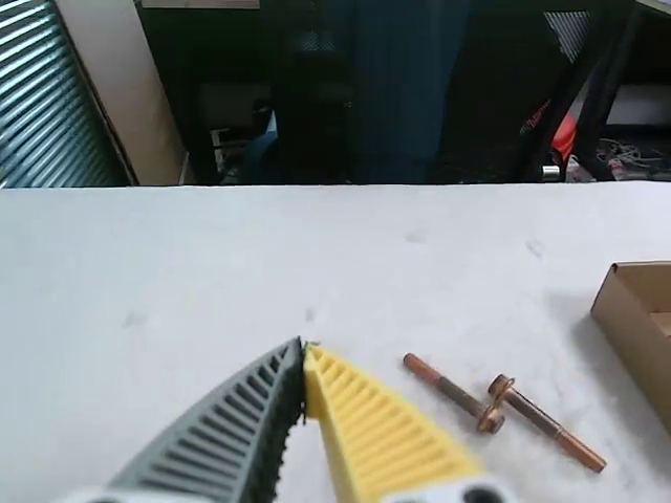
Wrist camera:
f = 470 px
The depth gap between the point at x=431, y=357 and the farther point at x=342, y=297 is 6 centimetres.
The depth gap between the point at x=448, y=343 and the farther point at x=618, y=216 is 13 centimetres.
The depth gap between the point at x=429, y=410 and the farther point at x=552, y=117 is 37 centimetres.
